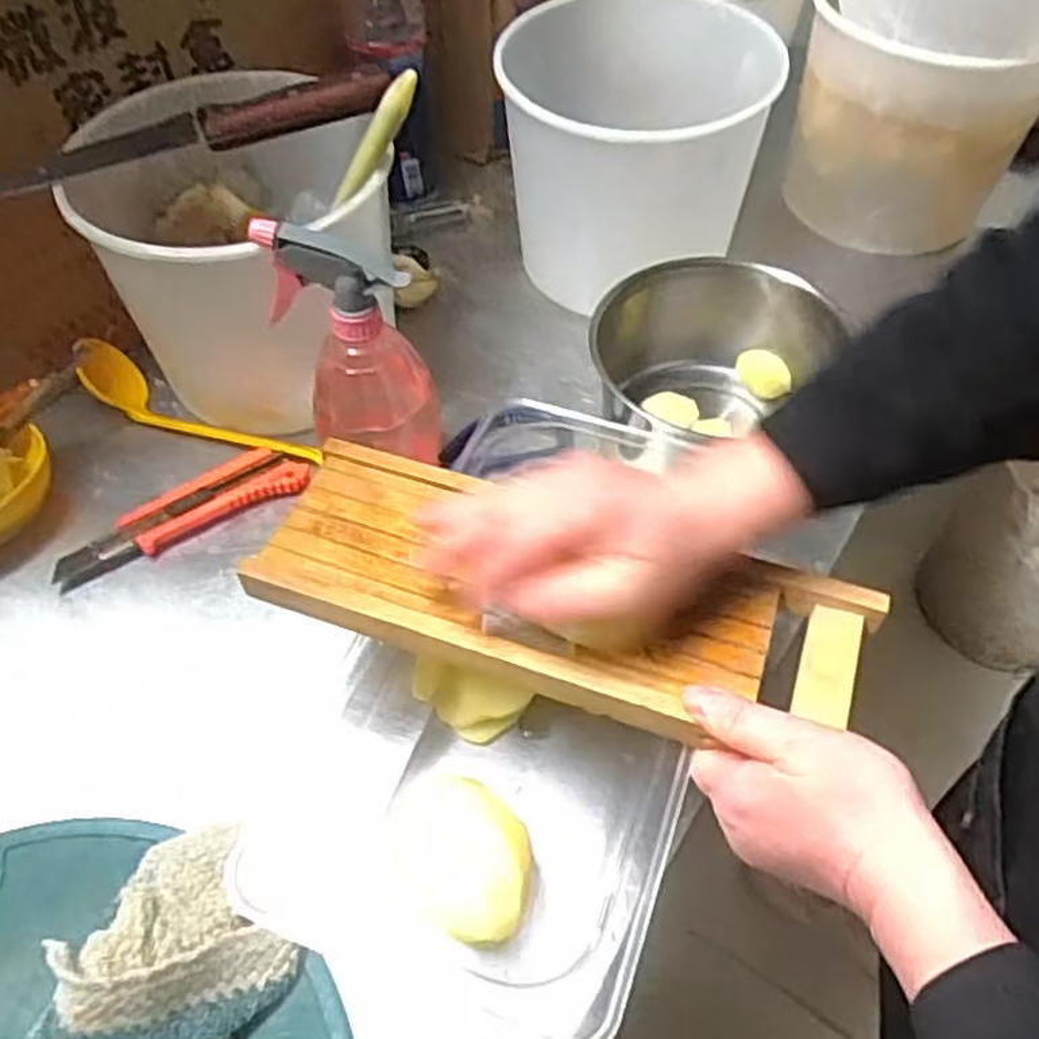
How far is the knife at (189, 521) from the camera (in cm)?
59.1
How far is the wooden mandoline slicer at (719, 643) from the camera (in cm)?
42.7
